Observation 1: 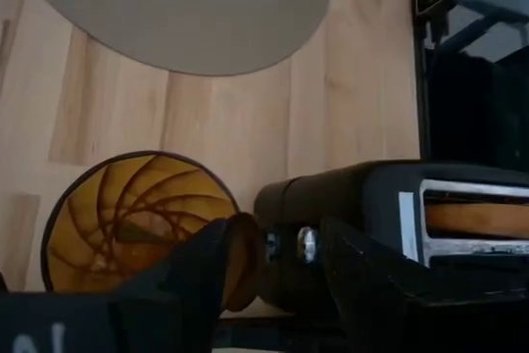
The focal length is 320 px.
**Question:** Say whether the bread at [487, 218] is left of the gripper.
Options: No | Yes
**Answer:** No

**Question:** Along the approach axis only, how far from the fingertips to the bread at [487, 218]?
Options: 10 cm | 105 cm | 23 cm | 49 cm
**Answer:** 10 cm

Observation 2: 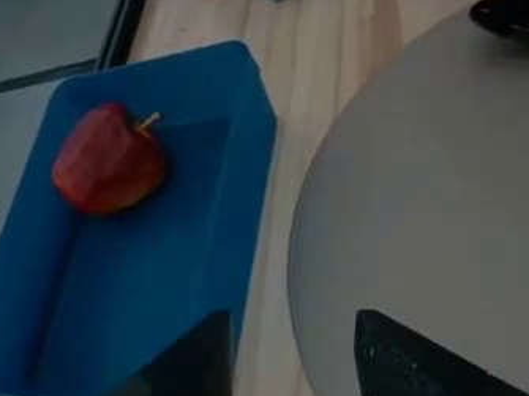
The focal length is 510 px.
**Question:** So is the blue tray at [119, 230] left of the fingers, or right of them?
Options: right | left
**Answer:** left

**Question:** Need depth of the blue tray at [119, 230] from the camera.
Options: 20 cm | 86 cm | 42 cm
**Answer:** 42 cm

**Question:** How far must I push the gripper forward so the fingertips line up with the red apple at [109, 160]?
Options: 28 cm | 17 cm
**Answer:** 28 cm

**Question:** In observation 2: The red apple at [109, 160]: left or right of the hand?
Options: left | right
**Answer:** left

